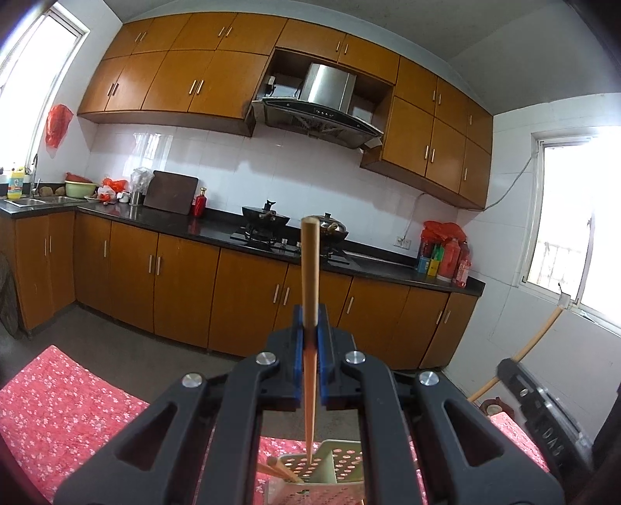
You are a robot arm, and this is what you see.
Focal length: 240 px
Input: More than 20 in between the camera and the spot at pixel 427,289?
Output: Yep.
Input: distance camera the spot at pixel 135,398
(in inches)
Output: 11.1 in.
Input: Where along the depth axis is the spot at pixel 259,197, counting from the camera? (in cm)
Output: 170.6 cm.
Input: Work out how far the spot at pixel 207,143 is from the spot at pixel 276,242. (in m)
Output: 0.988 m.
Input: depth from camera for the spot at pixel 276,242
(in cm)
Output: 139.9 cm.
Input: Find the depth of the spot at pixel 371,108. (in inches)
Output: 66.5 in.
